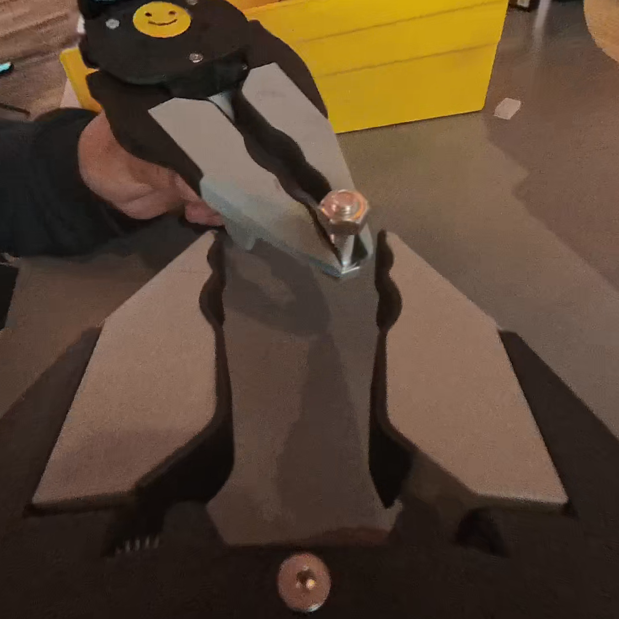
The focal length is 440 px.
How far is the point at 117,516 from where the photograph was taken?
0.062 m

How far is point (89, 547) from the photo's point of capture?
58 mm

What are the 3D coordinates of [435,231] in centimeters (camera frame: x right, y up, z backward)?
(7.4, 4.8, -26.0)

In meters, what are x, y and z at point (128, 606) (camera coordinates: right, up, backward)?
(-0.019, -0.031, -0.050)

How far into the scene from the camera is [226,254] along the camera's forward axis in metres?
0.285

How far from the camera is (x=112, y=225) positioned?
0.304m

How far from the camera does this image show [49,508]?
6.2 cm

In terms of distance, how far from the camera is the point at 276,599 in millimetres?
51

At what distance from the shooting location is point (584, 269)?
0.747 feet

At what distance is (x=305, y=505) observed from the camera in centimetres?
19.5

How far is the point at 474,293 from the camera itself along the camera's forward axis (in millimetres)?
233
